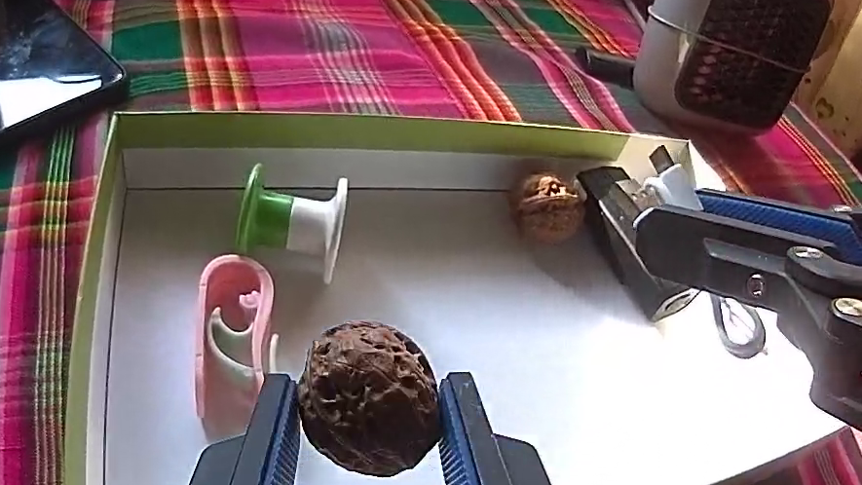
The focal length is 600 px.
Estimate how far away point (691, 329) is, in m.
0.215
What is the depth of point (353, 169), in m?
0.222
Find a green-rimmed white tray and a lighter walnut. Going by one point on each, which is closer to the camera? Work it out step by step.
Green-rimmed white tray: pixel (95, 317), depth ≈ 15.2 cm
Lighter walnut: pixel (548, 205), depth ≈ 21.5 cm
Depths: 15.2 < 21.5
Answer: green-rimmed white tray
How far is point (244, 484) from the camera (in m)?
0.083
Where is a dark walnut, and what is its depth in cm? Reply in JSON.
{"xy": [365, 410], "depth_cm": 10.6}
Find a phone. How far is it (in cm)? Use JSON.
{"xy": [18, 59], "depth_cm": 23.9}
